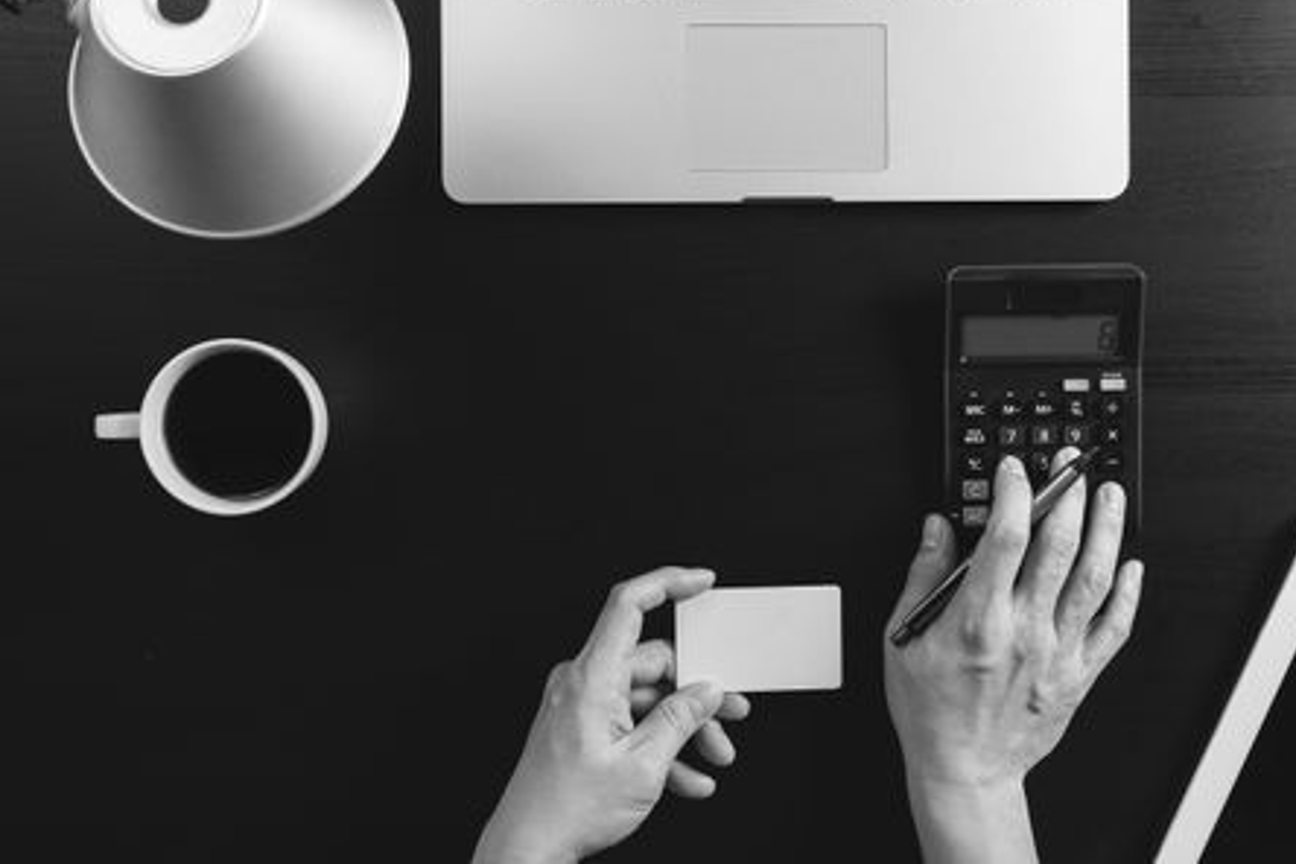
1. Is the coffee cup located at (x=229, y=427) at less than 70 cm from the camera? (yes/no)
No.
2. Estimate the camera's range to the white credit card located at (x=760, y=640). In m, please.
0.986 m.
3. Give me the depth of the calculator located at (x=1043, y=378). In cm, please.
97.3 cm.
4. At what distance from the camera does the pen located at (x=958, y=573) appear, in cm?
95.1 cm.
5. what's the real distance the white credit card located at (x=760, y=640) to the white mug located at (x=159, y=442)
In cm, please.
32.8 cm.
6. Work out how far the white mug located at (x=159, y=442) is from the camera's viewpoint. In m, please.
0.900 m.
